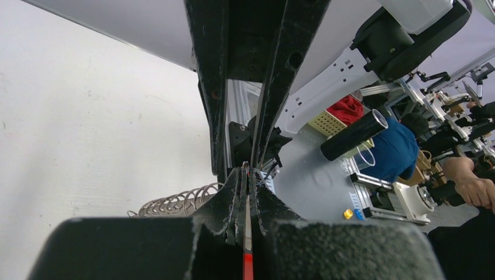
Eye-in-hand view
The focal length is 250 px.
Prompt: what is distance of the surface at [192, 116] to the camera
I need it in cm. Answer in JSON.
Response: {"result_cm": 59.0}

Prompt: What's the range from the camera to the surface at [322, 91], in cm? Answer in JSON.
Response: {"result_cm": 44.9}

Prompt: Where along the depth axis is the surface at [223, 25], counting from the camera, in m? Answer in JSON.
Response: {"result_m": 0.131}

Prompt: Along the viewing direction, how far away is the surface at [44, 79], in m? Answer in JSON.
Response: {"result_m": 0.429}

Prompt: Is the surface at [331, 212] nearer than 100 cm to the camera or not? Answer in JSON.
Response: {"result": true}

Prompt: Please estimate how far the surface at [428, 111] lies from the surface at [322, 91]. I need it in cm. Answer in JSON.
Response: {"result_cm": 325.6}

